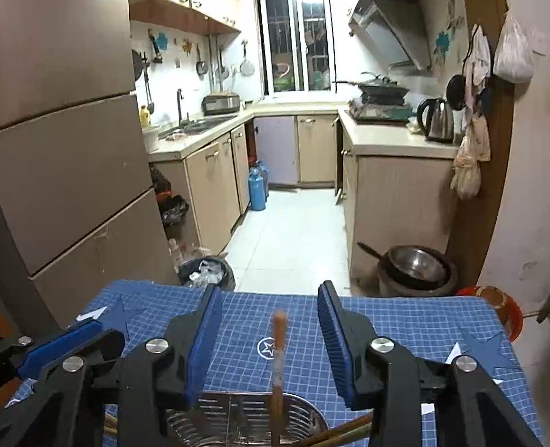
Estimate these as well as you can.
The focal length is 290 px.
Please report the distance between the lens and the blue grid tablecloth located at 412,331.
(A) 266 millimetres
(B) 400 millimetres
(B) 400 millimetres

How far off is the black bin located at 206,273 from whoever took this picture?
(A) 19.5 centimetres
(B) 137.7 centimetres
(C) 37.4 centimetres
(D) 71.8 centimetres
(B) 137.7 centimetres

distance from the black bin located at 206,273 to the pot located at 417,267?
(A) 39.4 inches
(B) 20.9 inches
(A) 39.4 inches

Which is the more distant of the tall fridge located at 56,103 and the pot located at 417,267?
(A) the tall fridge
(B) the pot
(B) the pot

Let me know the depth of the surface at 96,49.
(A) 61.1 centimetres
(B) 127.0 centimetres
(A) 61.1 centimetres

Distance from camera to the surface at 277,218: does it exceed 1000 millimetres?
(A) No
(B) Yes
(B) Yes

